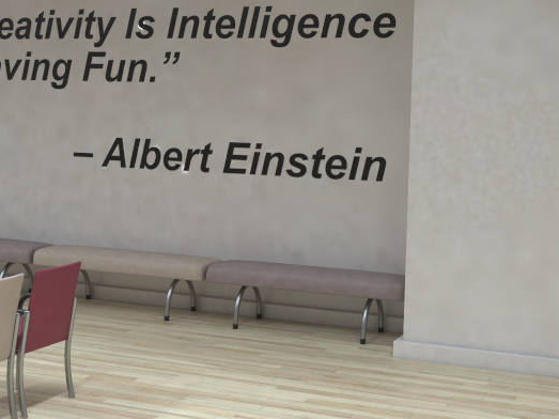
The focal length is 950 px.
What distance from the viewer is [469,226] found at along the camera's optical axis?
7.16 metres

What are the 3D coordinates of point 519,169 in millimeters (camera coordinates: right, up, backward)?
(1791, 298, -6979)

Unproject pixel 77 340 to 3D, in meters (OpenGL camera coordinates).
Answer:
(-1.62, -1.05, -7.80)

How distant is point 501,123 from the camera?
7.00 metres

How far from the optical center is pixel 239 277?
8.29 metres

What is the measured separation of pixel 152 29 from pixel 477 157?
12.0 feet

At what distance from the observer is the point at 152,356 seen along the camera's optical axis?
7334 mm

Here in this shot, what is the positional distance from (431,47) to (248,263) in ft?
8.45

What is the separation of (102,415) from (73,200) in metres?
4.08

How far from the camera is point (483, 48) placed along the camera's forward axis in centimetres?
701

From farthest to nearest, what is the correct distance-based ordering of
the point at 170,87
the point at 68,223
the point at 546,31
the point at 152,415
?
the point at 68,223 > the point at 170,87 > the point at 546,31 > the point at 152,415

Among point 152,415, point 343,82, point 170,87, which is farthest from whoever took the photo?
point 170,87

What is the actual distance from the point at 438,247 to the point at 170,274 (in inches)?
101

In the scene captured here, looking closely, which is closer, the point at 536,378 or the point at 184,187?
the point at 536,378

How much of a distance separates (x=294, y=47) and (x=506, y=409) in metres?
3.90

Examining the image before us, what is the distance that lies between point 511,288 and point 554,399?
3.20 ft

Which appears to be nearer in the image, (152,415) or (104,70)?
(152,415)

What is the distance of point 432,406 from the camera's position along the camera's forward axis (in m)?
6.18

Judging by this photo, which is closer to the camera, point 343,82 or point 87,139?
point 343,82

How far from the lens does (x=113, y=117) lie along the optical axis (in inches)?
369

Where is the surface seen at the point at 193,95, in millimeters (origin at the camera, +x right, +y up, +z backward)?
(-810, 1083, -9001)

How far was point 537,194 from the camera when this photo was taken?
694cm

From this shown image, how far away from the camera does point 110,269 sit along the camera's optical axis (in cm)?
882
